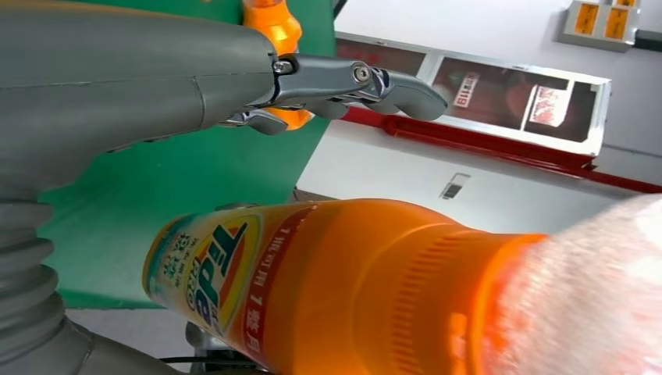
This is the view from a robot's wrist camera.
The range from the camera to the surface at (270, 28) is 0.411 metres.
